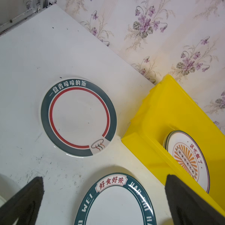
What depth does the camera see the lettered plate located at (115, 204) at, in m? ~0.257 m
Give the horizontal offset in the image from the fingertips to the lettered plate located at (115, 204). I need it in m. Right 0.021 m
